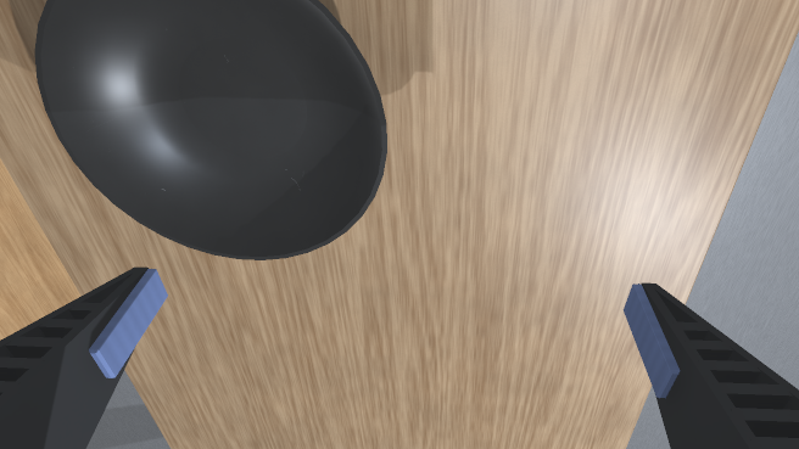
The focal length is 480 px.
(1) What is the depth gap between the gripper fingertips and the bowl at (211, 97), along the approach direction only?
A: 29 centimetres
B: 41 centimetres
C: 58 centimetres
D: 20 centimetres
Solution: D
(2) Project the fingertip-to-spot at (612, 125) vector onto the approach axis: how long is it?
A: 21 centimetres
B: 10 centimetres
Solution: A
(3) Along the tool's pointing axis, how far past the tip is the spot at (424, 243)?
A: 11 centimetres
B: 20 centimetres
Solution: B
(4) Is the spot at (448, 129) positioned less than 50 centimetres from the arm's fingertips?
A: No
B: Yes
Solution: B
